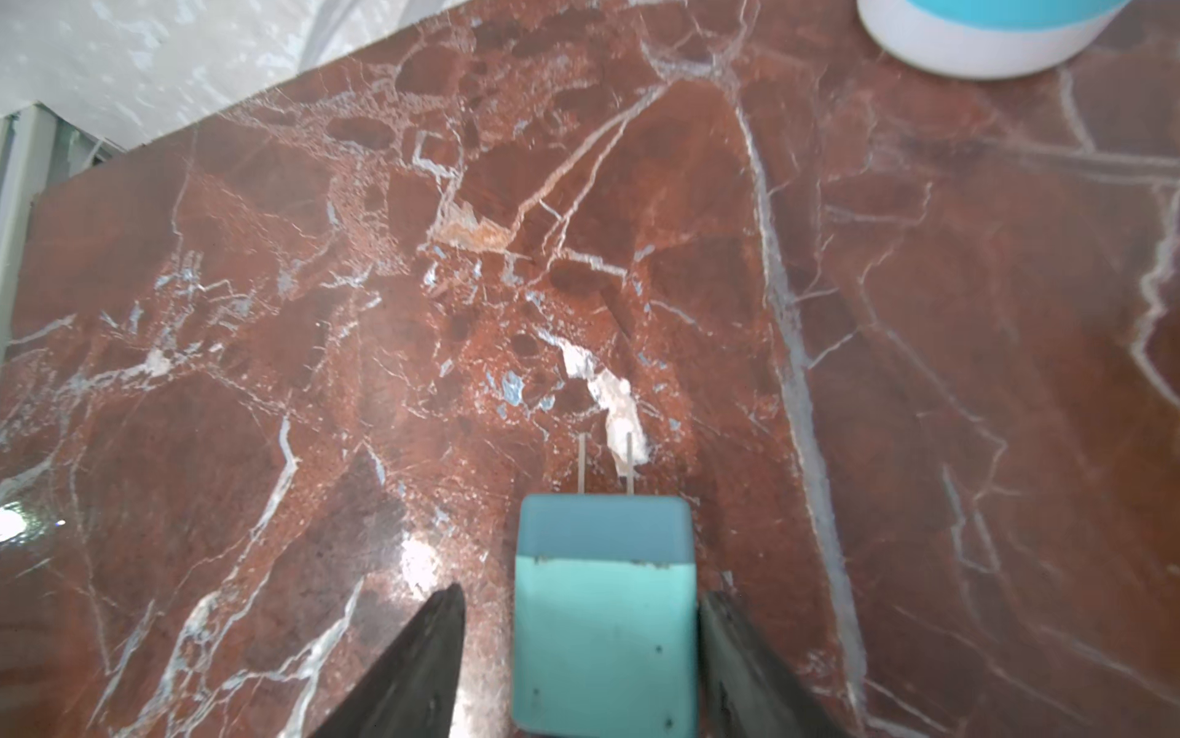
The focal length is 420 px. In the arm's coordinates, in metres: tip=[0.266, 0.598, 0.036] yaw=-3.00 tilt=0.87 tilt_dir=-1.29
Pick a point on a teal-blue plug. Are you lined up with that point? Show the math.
Teal-blue plug: at (603, 612)
Spot straight below the gripper: (578, 608)
Gap right in the picture ≈ 0.007 m
Gap up in the picture ≈ 0.000 m
Picture right, in the arm's axes = (cos(yaw), sin(yaw)) = (cos(-3.00), sin(-3.00)) = (-0.990, -0.141)
Picture up, in the arm's axes = (-sin(yaw), cos(yaw)) = (0.141, -0.990)
Move = gap right × picture right + gap up × picture up = 0.007 × (-0.990, -0.141) + 0.000 × (0.141, -0.990) = (-0.007, -0.001) m
New position = tip + move = (0.266, 0.598) + (-0.007, -0.001) = (0.259, 0.597) m
Distance to move = √((-0.007)² + (-0.001)²) = 0.007 m
Lined up (within 0.02 m)? 0.007 < 0.02, so yes
